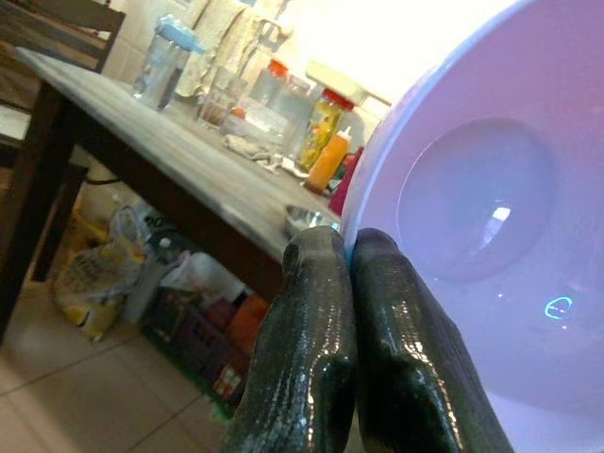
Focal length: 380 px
- How far away from the viewer does point (x=118, y=411) sit in metres? Leave out the unit.
= 0.945
- Of the two, point (x=433, y=254) and point (x=262, y=99), which one is farther back?
= point (x=262, y=99)
- Give me the range from the camera to point (x=261, y=224). I need it in metres. Leave out the unit.
= 0.531
- Which one is closer up, point (x=521, y=88) or point (x=185, y=289)?
= point (x=521, y=88)
- From the camera, how far is point (x=532, y=134) in metres? Leave out the unit.
= 0.131
- How far does point (x=433, y=254) sit from point (x=185, y=289) in metres? Leave out the unit.
= 1.109
